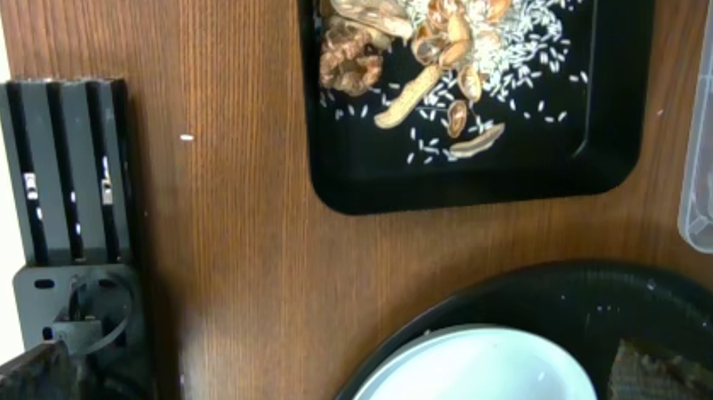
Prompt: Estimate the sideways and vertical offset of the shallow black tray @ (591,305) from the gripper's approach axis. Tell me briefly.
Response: Move 16.7 cm to the right and 17.5 cm down.

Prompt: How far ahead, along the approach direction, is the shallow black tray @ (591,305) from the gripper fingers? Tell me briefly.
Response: Looks like 22.9 cm.

